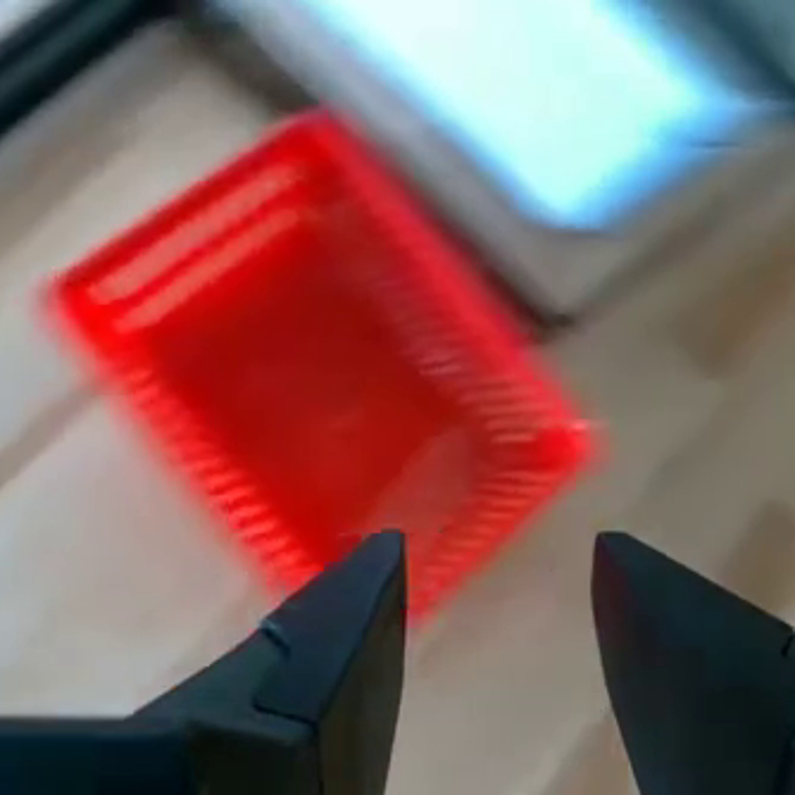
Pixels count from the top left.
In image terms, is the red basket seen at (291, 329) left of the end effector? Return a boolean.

True

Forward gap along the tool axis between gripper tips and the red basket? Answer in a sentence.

That'd be 19.9 cm.

